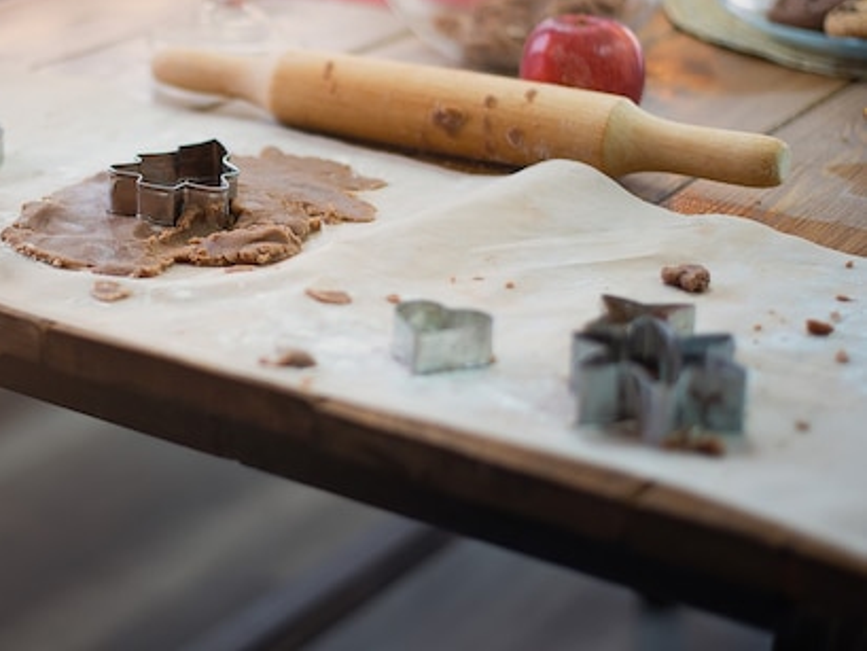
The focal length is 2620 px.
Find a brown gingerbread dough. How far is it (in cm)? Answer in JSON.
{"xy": [196, 236], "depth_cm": 145.8}
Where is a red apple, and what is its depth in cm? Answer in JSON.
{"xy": [586, 56], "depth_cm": 162.3}
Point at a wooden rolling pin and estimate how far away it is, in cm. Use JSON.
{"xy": [471, 113], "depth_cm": 156.7}
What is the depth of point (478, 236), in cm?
144.7
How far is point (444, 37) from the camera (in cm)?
177.2
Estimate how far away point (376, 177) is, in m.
1.560
